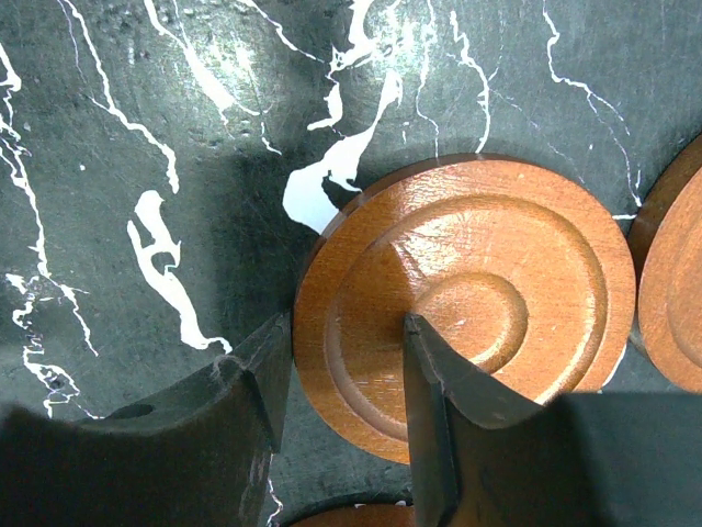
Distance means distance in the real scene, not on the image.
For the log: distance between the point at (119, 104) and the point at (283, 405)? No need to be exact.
89 mm.
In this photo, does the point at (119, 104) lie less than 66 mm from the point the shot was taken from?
No.
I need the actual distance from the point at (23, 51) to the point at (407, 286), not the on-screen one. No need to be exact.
116 mm.
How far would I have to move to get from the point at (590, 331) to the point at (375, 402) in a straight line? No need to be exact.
74 mm.
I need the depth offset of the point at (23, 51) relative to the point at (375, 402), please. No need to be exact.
-38 mm.
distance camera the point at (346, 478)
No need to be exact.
182 mm.
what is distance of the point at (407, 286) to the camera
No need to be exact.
143 mm.
